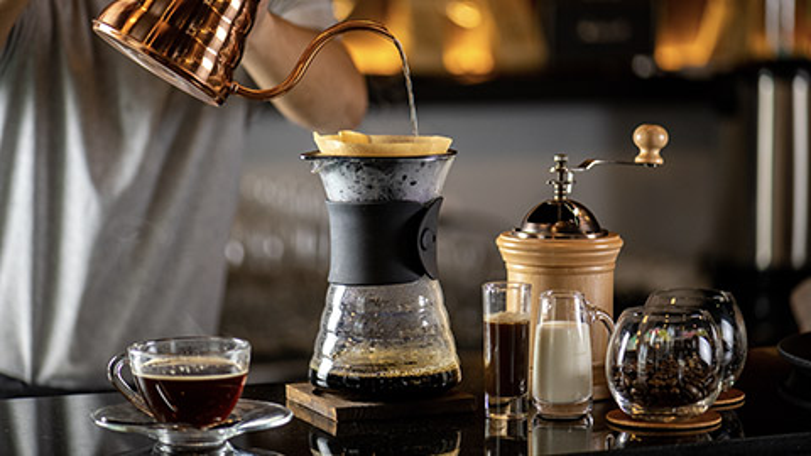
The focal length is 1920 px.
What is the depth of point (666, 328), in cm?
139.2
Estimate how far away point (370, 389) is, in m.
1.443
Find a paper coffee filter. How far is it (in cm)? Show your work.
Location: (381, 144)
Opposite edges: (316, 144), (450, 146)
Size in the image = √((450 − 316)² + (146 − 144)²) = 134 px
Physical size ≈ 10.0 cm
Distance from the camera = focal length × physical size / size in the image = 1920 × 10.0 / 134 = 143.3 cm
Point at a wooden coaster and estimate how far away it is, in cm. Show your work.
Location: (375, 407)
Opposite edges: (288, 402), (475, 407)
Size in the image = √((475 − 288)² + (407 − 402)²) = 187 px
Physical size ≈ 14.1 cm
Distance from the camera = focal length × physical size / size in the image = 1920 × 14.1 / 187 = 144.8 cm
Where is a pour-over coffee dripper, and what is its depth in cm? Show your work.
Location: (384, 277)
Opposite edges: (381, 156), (386, 396)
Size in the image = √((386 − 381)² + (396 − 156)²) = 240 px
Physical size ≈ 18.2 cm
Distance from the camera = focal length × physical size / size in the image = 1920 × 18.2 / 240 = 145.6 cm
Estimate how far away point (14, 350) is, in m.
1.907
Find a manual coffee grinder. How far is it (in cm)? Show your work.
Location: (573, 244)
Opposite edges: (533, 358), (641, 125)
Size in the image = √((641 − 533)² + (358 − 125)²) = 257 px
Physical size ≈ 19.8 cm
Distance from the camera = focal length × physical size / size in the image = 1920 × 19.8 / 257 = 147.9 cm
